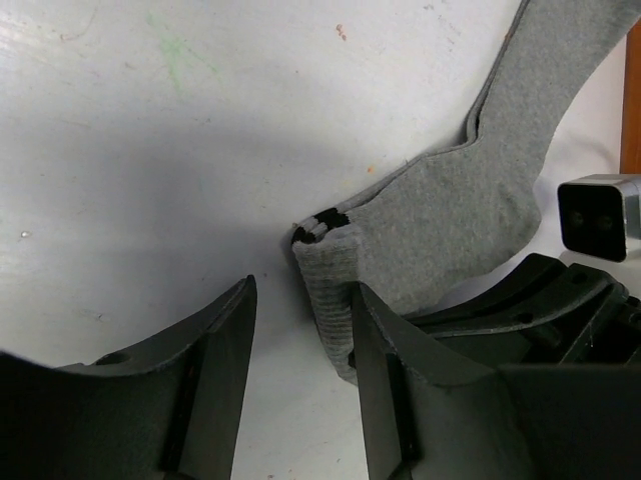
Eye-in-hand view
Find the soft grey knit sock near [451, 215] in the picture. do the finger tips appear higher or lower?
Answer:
lower
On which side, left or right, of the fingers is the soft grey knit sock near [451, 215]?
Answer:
right
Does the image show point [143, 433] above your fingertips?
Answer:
no
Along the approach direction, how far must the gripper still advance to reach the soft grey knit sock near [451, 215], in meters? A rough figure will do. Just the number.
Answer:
0.06
